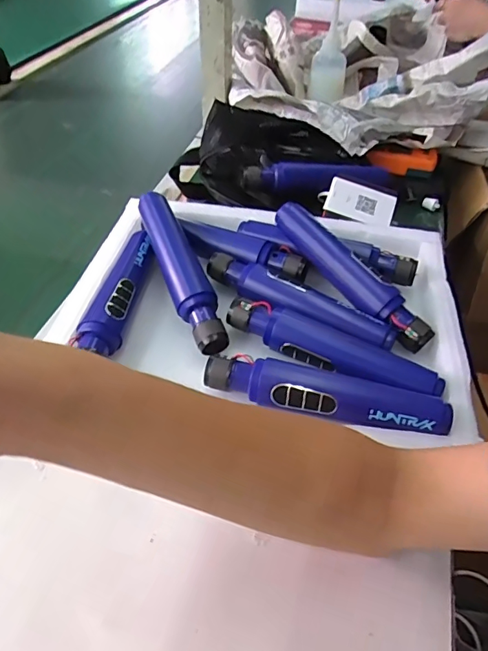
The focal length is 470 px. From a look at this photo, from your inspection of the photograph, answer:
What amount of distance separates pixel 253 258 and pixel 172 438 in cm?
30.4

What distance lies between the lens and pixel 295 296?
0.44 metres

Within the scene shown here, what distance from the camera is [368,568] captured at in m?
0.32

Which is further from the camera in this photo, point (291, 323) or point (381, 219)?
point (381, 219)

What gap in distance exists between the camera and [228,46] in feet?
2.52

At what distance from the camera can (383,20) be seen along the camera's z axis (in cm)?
113.2

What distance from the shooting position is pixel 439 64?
68.7cm

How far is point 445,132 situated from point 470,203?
4.70 inches

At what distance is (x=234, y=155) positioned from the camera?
64.9 cm

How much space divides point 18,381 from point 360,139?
58.3 centimetres

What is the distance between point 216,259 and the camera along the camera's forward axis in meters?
0.48

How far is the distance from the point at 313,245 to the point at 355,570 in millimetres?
282

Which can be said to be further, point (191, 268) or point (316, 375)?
point (191, 268)

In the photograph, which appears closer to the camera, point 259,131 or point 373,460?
point 373,460

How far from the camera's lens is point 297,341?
408 millimetres

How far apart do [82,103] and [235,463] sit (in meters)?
1.05

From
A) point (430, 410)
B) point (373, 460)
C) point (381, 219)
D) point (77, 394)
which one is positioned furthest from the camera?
point (381, 219)

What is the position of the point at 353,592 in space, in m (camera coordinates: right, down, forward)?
(0.072, 0.175, 0.311)

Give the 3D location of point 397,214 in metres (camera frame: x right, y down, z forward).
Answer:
(0.207, -0.149, 0.638)

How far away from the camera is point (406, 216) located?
635mm

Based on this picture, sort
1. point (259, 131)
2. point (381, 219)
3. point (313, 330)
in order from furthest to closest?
point (259, 131) > point (381, 219) > point (313, 330)

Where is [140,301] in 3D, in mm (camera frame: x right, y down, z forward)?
(-97, -22, 445)

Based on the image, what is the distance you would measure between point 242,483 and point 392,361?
8.03 inches
